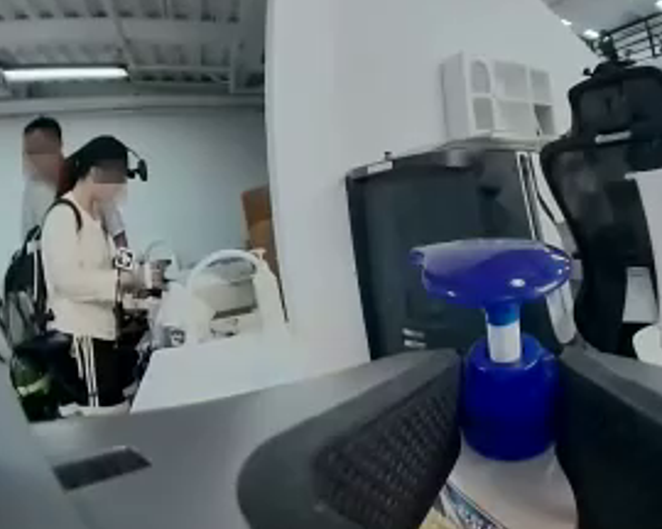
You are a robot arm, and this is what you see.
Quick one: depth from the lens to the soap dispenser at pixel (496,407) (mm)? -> 95
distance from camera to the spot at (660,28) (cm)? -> 324.5
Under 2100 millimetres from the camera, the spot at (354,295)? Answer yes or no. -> Yes
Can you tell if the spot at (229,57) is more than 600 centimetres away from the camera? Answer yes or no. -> No
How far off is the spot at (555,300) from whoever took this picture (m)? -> 1.180
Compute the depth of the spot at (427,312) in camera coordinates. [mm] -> 1174
